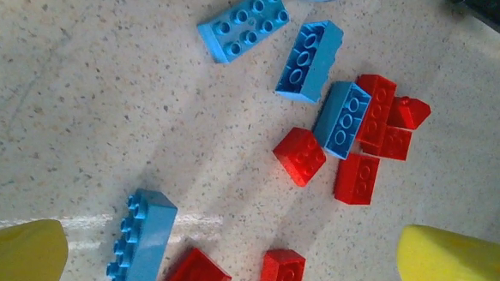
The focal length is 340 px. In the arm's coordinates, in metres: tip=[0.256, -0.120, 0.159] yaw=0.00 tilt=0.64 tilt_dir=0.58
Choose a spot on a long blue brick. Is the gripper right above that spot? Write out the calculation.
Long blue brick: pixel (312, 57)
Going straight down, the gripper lands at: (111, 142)
Error right in the image: about 0.153 m
Error up in the image: about 0.058 m
Image right, in the arm's axes = (cos(yaw), sin(yaw)) = (cos(0.00), sin(0.00)) = (1.000, 0.000)
Image up, in the arm's axes = (-sin(yaw), cos(yaw)) = (0.000, 1.000)
Move = error right * image right + error up * image up = 0.153 * (1.000, 0.000) + 0.058 * (0.000, 1.000) = (0.153, 0.058) m
New position = tip + move = (0.256, -0.120) + (0.153, 0.058) = (0.409, -0.062) m
Distance to move = sqrt(0.153^2 + 0.058^2) = 0.164 m
Lined up (within 0.02 m)? 0.164 >= 0.02, so no
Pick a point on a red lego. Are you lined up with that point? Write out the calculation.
Red lego: pixel (281, 276)
Going straight down, the gripper lands at: (111, 142)
Error right in the image: about 0.130 m
Error up in the image: about -0.127 m
Image right, in the arm's axes = (cos(yaw), sin(yaw)) = (cos(0.00), sin(0.00)) = (1.000, 0.000)
Image up, in the arm's axes = (-sin(yaw), cos(yaw)) = (0.000, 1.000)
Move = error right * image right + error up * image up = 0.130 * (1.000, 0.000) + (-0.127) * (0.000, 1.000) = (0.130, -0.127) m
New position = tip + move = (0.256, -0.120) + (0.130, -0.127) = (0.386, -0.247) m
Distance to move = sqrt(0.130^2 + (-0.127)^2) = 0.182 m
Lined up (within 0.02 m)? 0.182 >= 0.02, so no
